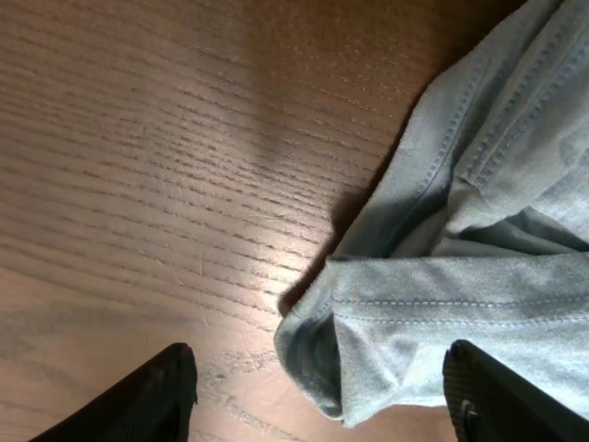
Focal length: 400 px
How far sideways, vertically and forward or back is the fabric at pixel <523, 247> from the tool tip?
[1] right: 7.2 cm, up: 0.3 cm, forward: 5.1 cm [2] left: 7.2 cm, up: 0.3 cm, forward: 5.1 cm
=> 1
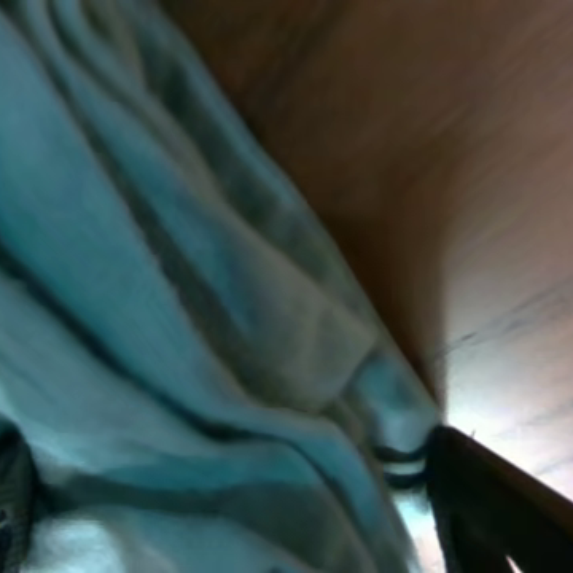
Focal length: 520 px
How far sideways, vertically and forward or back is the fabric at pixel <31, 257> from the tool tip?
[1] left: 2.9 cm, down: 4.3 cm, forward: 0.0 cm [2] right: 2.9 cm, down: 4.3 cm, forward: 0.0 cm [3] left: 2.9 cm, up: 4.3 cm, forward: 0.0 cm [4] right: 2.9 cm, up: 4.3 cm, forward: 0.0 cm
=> 3
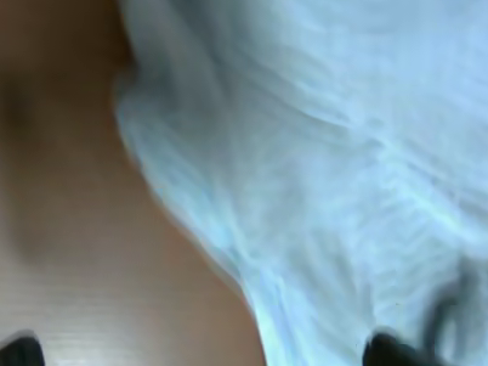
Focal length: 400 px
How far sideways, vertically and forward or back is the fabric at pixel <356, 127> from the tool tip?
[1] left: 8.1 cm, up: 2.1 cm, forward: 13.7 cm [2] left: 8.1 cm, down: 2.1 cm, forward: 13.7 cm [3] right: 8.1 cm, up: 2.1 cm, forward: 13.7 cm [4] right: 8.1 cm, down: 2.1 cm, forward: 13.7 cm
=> 3
